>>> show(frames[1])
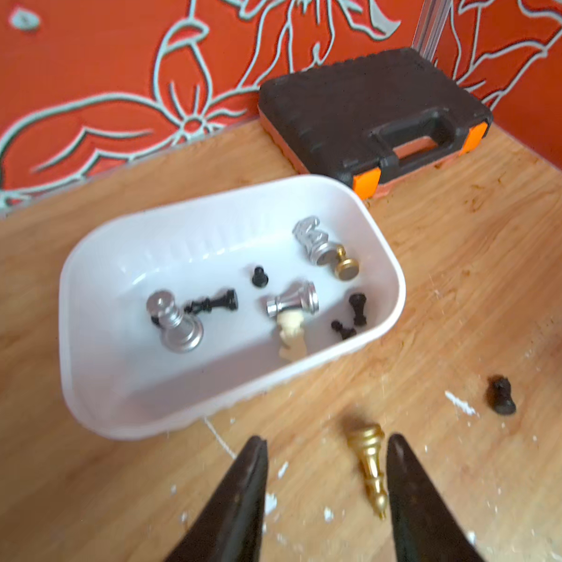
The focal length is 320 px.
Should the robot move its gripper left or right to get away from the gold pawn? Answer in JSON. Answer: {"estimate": "left"}
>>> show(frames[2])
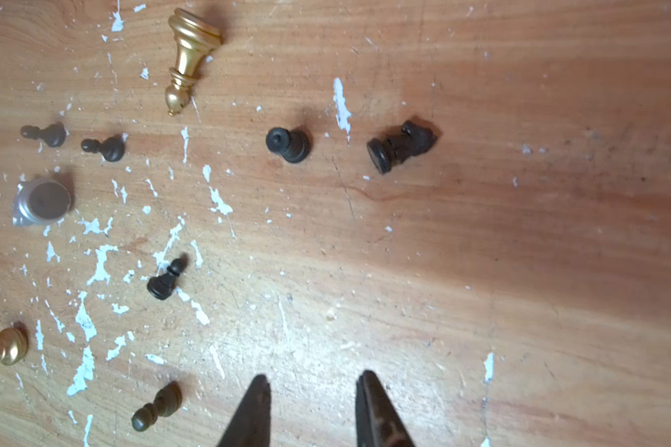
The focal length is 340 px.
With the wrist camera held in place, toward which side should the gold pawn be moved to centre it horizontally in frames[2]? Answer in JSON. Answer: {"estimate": "right"}
